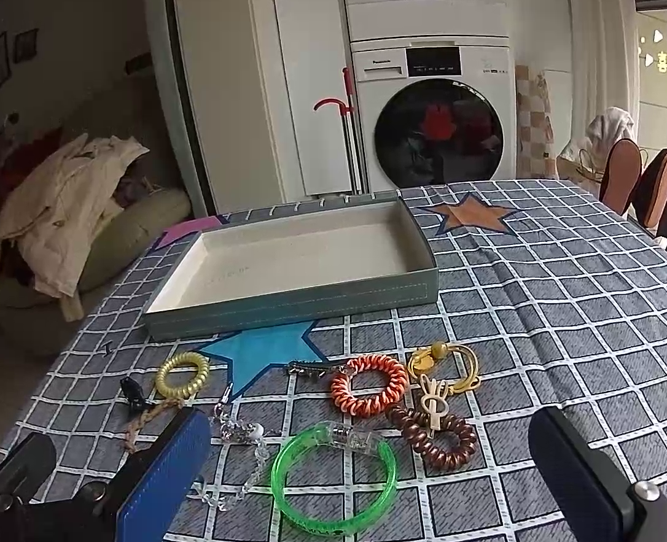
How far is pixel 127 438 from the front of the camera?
248 mm

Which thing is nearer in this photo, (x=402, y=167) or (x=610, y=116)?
(x=610, y=116)

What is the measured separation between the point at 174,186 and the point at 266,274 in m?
1.129

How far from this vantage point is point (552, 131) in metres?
1.319

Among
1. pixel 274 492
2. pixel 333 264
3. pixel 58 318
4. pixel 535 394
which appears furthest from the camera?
pixel 58 318

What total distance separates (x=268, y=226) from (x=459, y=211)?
275mm

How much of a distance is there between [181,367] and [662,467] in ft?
1.277

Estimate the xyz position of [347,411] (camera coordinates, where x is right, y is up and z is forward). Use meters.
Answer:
(0.009, -0.097, 0.249)

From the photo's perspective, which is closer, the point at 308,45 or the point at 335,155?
the point at 308,45

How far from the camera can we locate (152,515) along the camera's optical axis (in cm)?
6.7

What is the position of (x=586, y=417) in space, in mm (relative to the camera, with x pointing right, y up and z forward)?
(168, -95, 196)

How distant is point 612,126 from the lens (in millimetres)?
839

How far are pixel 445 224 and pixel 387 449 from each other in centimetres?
35.4

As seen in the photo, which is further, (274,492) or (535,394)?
(535,394)

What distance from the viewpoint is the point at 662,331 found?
24.1 centimetres

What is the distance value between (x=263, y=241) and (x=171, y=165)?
1.028 m

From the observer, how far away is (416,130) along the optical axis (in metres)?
1.340

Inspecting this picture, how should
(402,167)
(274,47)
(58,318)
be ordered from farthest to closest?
1. (402,167)
2. (274,47)
3. (58,318)

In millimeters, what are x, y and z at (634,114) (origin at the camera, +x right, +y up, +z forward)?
(992, 566, 893)

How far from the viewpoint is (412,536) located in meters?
0.161

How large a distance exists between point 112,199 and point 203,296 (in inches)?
39.64

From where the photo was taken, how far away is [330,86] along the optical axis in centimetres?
134.2

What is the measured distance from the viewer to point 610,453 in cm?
16.6
